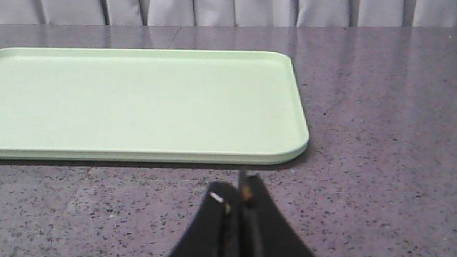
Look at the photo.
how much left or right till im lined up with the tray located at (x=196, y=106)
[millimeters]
35 millimeters to the left.
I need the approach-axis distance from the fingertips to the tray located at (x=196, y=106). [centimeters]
30.5 centimeters.
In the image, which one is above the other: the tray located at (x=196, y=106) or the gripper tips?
The tray located at (x=196, y=106).
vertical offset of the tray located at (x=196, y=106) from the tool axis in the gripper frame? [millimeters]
96 millimeters down.
